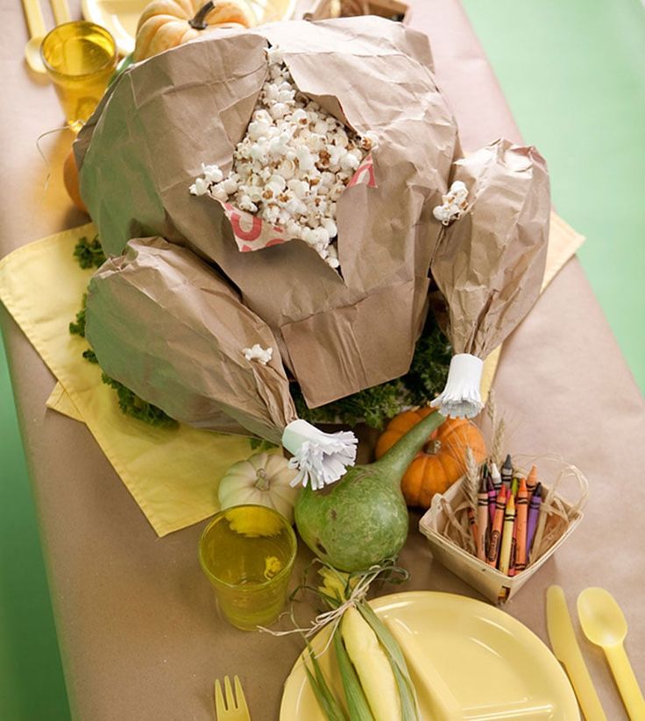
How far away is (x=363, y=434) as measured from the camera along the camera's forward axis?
50.3 inches

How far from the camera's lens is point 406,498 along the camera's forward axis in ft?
3.91

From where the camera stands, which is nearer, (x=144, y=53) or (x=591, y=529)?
(x=591, y=529)

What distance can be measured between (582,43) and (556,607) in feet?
5.51

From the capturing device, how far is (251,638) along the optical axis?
3.63ft

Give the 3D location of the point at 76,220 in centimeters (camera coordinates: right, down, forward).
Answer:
(-38, -22, 149)

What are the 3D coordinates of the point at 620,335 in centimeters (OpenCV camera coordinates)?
(60, -5, 193)

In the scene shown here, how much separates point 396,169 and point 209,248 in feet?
0.80

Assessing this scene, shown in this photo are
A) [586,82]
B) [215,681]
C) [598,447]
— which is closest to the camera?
[215,681]

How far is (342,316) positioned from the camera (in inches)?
45.1

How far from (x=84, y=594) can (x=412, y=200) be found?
1.99ft

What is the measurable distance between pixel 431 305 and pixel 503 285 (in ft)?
0.38

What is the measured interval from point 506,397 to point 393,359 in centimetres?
23

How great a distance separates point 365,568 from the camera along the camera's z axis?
1.09 m

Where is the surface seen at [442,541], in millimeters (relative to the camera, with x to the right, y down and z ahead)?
(134, 201, 1067)

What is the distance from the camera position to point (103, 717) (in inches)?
41.0

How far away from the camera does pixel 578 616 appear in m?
1.12

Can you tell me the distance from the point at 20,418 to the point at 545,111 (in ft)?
4.78

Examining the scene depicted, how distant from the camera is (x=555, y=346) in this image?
4.51ft

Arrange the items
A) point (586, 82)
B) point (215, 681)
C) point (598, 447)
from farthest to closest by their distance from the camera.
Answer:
point (586, 82), point (598, 447), point (215, 681)

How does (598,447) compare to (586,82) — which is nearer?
(598,447)

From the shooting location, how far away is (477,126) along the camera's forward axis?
1626mm
